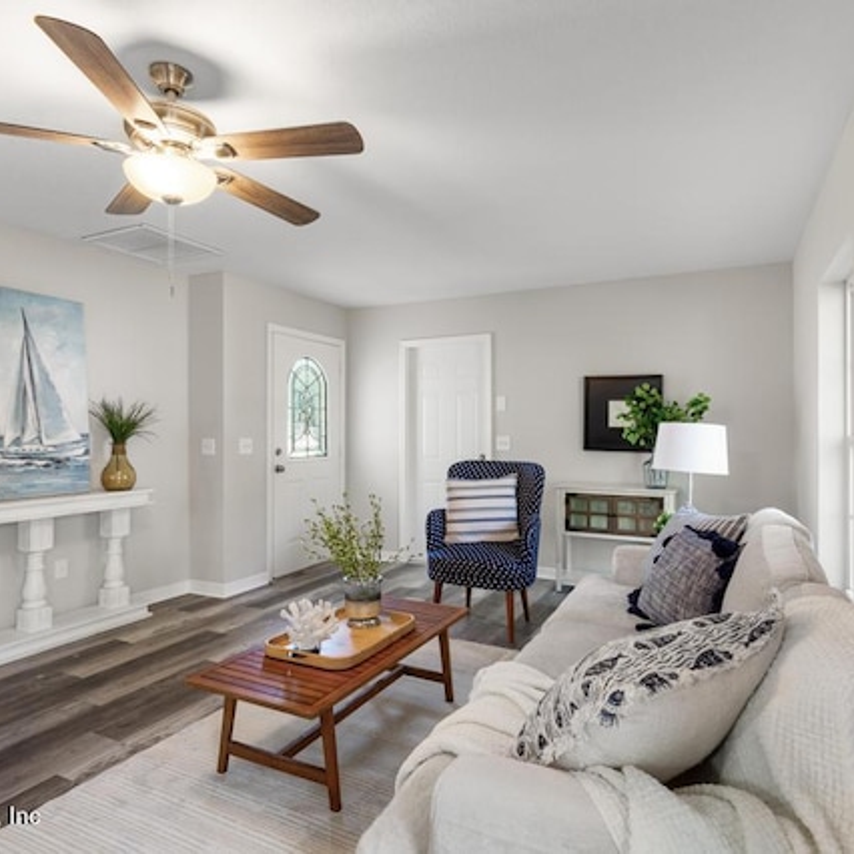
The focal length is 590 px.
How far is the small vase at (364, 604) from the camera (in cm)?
241.0
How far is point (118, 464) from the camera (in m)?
3.809
